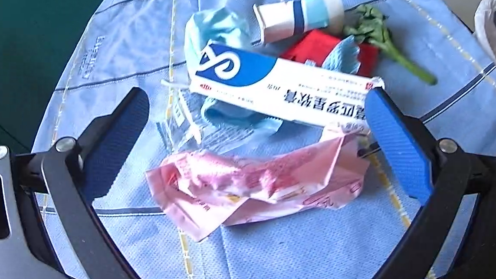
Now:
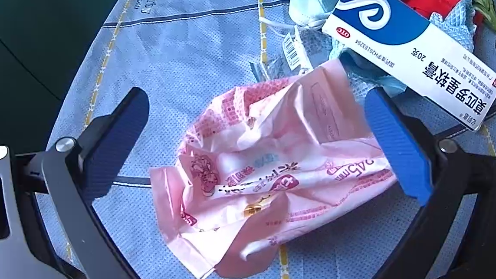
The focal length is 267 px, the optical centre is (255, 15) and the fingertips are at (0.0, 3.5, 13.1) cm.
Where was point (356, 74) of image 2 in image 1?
[231, 125]
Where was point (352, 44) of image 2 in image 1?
[214, 94]
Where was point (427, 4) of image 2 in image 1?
[307, 50]
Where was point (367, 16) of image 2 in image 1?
[221, 70]
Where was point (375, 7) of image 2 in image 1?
[226, 61]
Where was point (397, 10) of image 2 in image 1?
[248, 59]
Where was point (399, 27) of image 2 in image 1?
[250, 71]
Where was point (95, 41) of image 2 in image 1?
[49, 104]
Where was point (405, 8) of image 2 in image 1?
[256, 56]
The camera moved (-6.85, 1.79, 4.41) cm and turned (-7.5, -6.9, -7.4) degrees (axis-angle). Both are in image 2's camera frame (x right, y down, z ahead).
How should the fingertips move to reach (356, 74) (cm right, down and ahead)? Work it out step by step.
Match in image 1: (231, 125)
Lens distortion: too large to triangulate
Depth ≈ 15.1 cm
Right of the camera ≈ 6.1 cm
Down from the camera ≈ 3.6 cm
Offset = (right, down, depth) - fingertips = (6.1, 3.6, 15.1) - (0.0, 3.5, 13.1) = (6.1, 0.1, 2.0) cm
Between the fingers? no
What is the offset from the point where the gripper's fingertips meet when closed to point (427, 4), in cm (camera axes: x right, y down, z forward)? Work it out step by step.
Match in image 1: (307, 50)
Lens distortion: too large to triangulate
Depth ≈ 18.4 cm
Right of the camera ≈ 13.9 cm
Down from the camera ≈ -0.9 cm
Offset = (right, down, depth) - fingertips = (13.9, -0.9, 18.4) - (0.0, 3.5, 13.1) = (13.9, -4.4, 5.3) cm
Between the fingers? no
